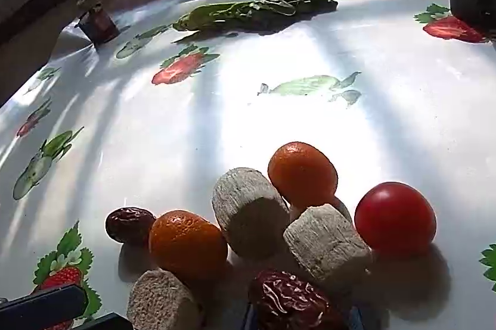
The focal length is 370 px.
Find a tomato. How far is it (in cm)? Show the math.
Pixel: (395, 220)
Opposite edges: (360, 201), (432, 239)
Size in the image = √((432 - 360)² + (239 - 201)²) = 81 px
Physical size ≈ 3.2 cm
Distance = focal length · physical size / size in the image = 370 · 3.2 / 81 = 14.6 cm
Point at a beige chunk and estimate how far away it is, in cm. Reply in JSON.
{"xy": [163, 311], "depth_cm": 13.7}
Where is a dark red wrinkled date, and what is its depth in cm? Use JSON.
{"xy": [299, 319], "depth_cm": 11.5}
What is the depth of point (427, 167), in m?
0.176
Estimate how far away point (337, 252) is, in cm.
13.2
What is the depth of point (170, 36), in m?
0.423
